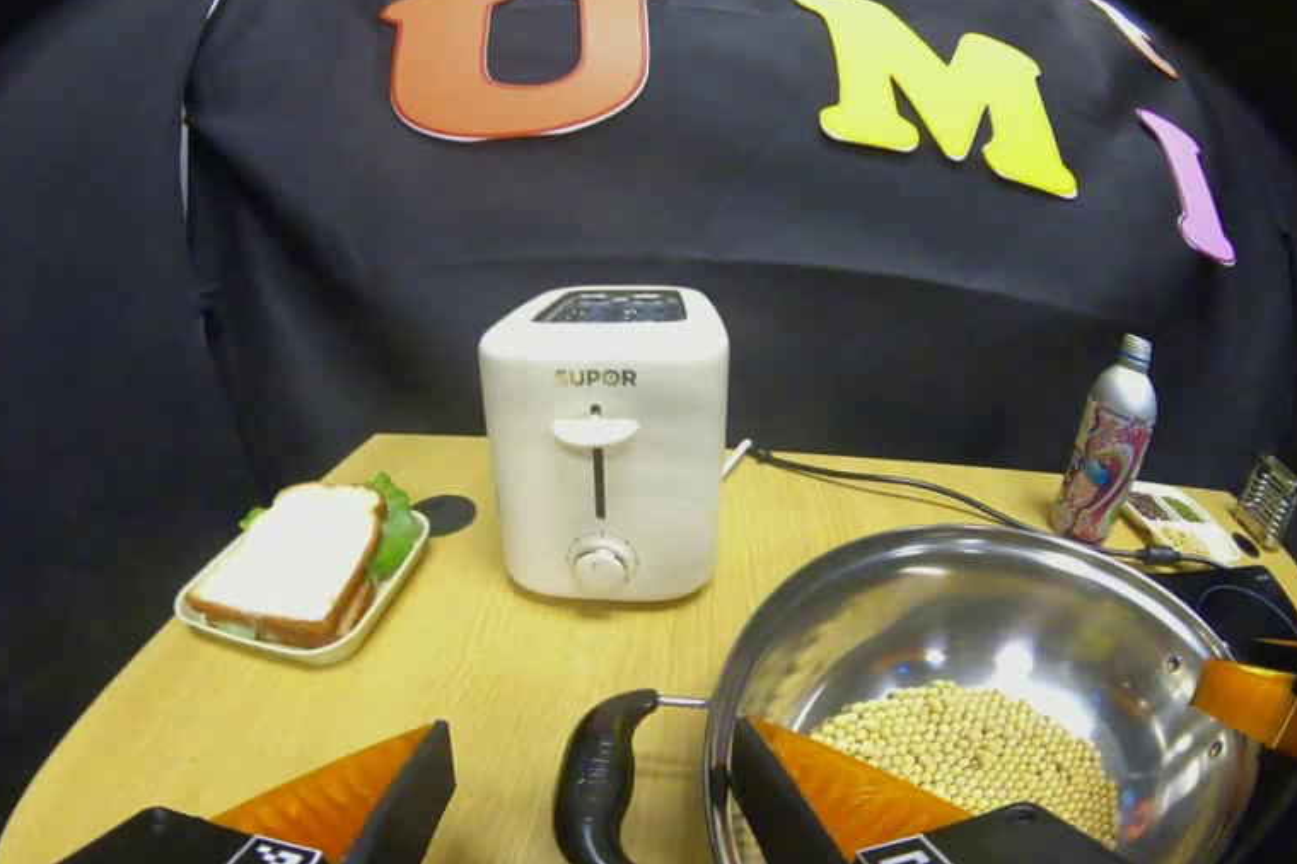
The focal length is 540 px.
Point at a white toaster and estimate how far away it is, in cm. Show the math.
Position in the image: (606, 437)
Edges: (490, 443), (724, 443)
Size in the image = 724 − 490 = 234 px
True size ≈ 10.2 cm
Distance = focal length × true size ÷ size in the image = 540 × 10.2 ÷ 234 = 23.5 cm
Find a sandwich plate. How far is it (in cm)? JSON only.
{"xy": [294, 574], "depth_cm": 24.1}
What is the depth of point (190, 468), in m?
0.441
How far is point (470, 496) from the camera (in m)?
0.378
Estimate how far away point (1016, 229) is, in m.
0.389
